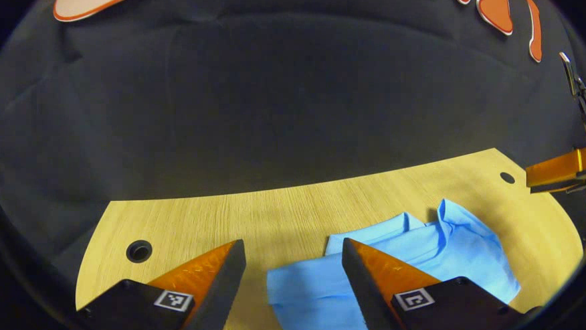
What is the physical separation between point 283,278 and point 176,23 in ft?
1.230

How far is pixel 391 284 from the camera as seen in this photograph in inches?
3.33

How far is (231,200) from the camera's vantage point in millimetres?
384

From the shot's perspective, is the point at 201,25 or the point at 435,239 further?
the point at 435,239

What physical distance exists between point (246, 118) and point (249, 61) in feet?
0.273

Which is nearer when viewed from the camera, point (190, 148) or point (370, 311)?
point (370, 311)

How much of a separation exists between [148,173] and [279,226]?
246 millimetres

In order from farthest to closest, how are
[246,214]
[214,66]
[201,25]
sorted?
[246,214]
[214,66]
[201,25]

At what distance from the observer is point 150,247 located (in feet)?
0.945

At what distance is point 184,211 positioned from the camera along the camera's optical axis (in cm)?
36.1

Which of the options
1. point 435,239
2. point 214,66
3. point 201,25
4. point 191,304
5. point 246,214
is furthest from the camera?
point 246,214

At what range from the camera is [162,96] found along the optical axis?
0.716 ft

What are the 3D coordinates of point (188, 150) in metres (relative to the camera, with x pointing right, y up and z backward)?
(-0.150, 0.023, -0.283)

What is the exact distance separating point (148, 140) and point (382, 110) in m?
0.345

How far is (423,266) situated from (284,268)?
0.202 metres

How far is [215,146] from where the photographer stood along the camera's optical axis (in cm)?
28.7

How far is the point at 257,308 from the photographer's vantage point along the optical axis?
8.66 inches

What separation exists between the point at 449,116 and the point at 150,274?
0.600 meters

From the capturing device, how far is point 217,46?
0.621 feet

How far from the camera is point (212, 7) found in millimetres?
152

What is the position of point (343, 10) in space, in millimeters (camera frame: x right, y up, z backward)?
(56, 192, -172)

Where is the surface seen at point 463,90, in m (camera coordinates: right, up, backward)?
(0.309, 0.147, -0.271)
